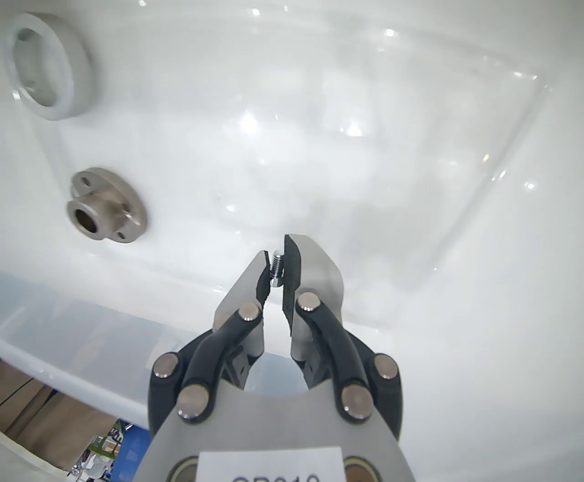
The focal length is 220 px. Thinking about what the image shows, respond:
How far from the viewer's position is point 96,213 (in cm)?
14.2

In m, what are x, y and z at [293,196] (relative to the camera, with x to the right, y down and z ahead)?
(0.005, -0.026, 0.133)

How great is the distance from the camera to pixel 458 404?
218 mm

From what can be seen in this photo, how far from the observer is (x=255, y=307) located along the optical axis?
8.6 centimetres

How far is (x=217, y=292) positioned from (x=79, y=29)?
0.20 meters

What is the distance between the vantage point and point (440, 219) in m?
0.12

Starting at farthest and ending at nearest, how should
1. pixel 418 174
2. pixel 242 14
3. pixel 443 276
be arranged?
pixel 443 276, pixel 418 174, pixel 242 14

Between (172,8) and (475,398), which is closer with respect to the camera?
(172,8)

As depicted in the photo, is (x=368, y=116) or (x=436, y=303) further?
(x=436, y=303)

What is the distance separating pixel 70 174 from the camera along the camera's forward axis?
156 millimetres

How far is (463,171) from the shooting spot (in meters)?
0.10

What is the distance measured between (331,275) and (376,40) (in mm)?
100

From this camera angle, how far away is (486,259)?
126 mm

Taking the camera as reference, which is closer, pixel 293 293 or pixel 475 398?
pixel 293 293

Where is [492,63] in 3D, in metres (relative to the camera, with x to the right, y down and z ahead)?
(0.084, -0.071, 0.076)

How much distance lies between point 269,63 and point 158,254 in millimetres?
167

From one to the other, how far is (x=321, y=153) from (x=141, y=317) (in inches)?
10.66

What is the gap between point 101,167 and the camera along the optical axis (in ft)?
0.48

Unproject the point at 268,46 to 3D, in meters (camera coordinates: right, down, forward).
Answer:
(-0.007, -0.086, 0.092)

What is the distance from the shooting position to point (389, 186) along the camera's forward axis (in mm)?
117

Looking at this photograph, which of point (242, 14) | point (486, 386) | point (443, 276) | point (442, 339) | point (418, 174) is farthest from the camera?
point (486, 386)

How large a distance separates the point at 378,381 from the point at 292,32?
134mm

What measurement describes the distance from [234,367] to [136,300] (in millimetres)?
215
